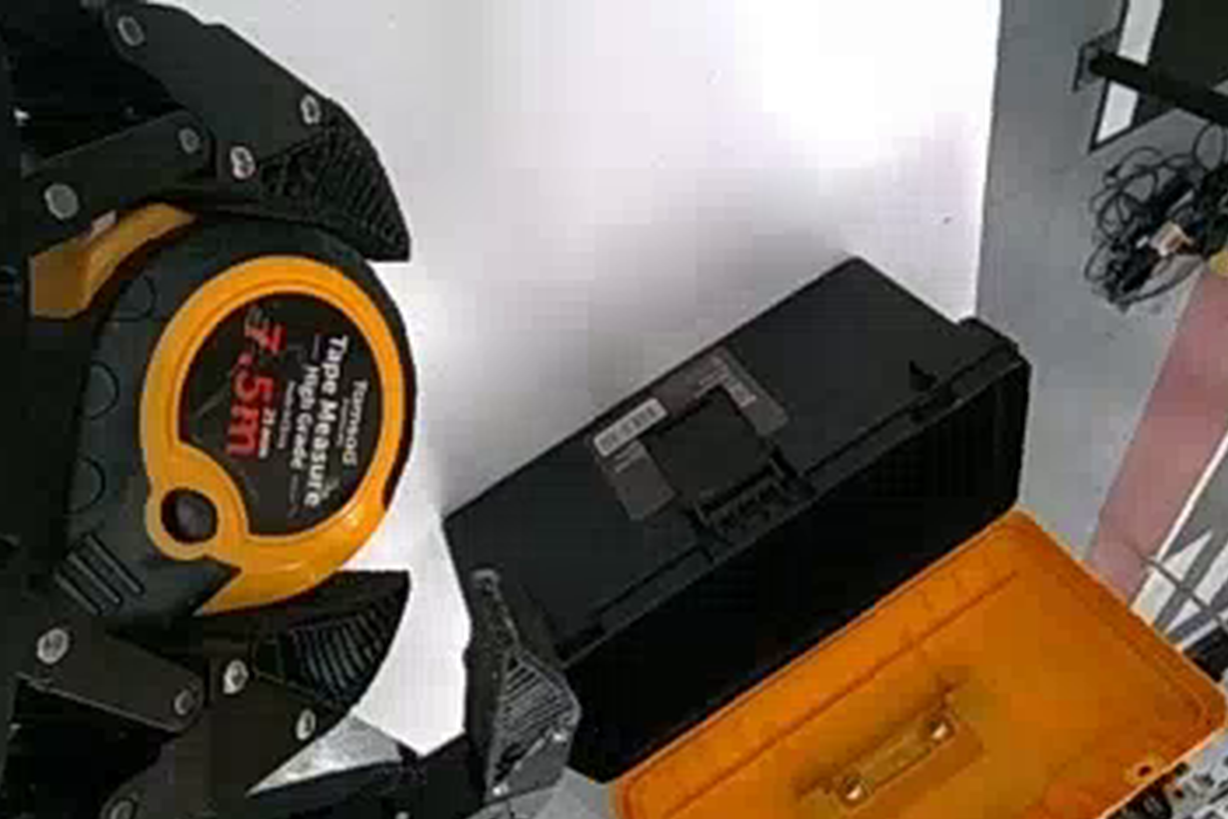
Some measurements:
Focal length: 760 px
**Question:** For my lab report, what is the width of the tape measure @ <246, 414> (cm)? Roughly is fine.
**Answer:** I'd say 6 cm.

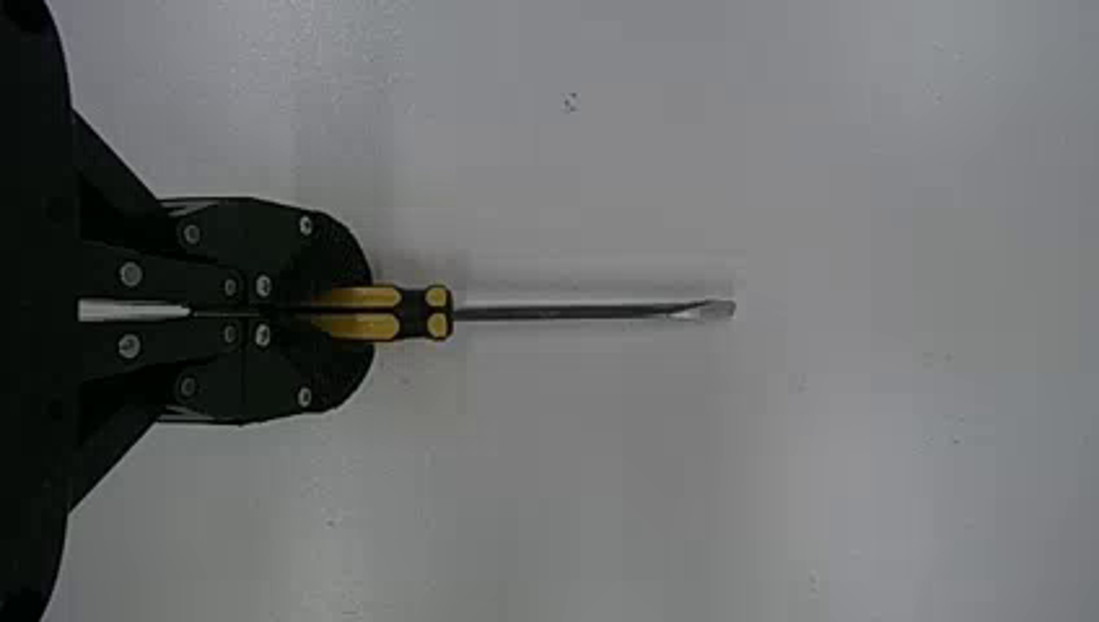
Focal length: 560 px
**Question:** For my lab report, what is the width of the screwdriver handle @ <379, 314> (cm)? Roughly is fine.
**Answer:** I'd say 2 cm.

